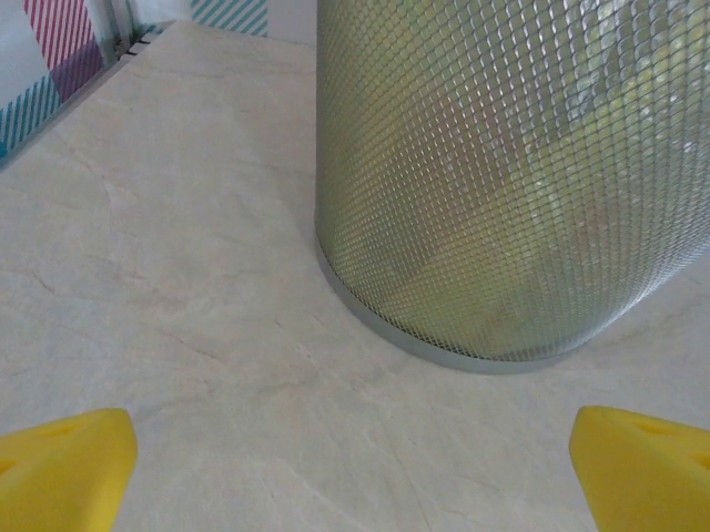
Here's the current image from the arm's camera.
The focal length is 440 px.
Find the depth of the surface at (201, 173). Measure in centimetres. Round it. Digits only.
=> 33
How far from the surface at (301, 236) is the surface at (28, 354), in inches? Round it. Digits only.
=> 7
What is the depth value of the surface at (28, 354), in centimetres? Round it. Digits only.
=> 23
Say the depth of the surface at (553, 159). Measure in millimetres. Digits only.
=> 147
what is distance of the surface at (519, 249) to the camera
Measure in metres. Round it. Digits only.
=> 0.18
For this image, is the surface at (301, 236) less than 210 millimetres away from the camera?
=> No
